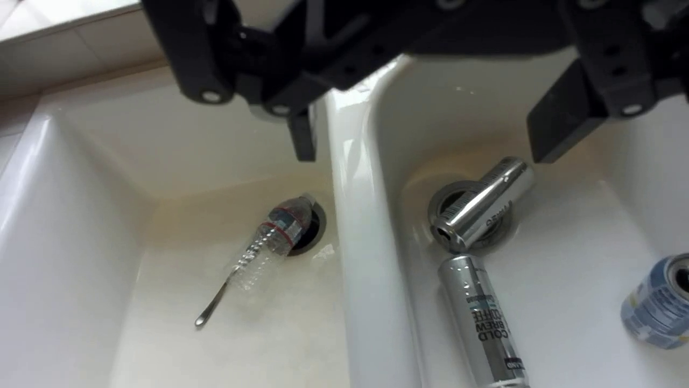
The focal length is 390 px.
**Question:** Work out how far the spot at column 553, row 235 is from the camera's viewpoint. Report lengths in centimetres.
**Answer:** around 28.1 centimetres

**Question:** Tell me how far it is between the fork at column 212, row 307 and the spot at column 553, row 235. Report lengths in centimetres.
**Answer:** around 26.8 centimetres

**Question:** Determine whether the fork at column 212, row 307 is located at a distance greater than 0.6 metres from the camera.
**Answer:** no

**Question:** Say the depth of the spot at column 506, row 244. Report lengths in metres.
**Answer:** around 0.284 metres

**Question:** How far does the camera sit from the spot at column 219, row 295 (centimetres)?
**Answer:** around 32.8 centimetres

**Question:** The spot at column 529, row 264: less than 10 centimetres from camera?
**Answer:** no

